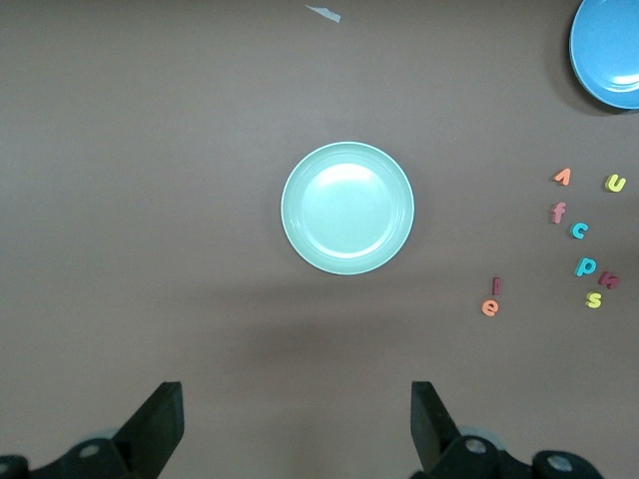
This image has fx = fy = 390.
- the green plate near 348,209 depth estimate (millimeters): 594
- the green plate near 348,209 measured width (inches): 7.9
